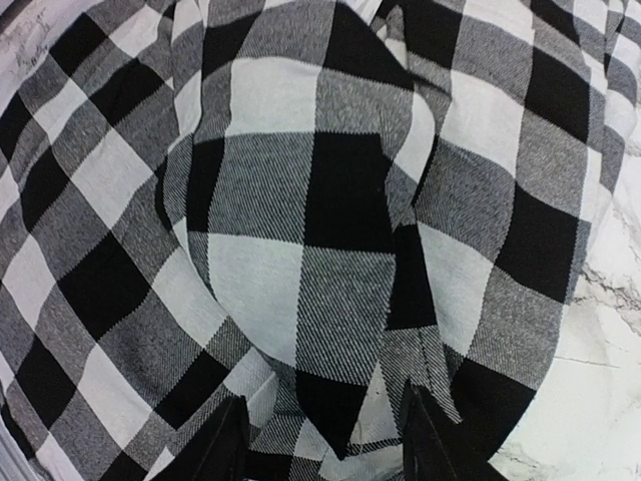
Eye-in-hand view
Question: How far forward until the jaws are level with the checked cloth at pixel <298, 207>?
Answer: 41 millimeters.

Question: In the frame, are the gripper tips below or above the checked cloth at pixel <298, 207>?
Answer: Below.

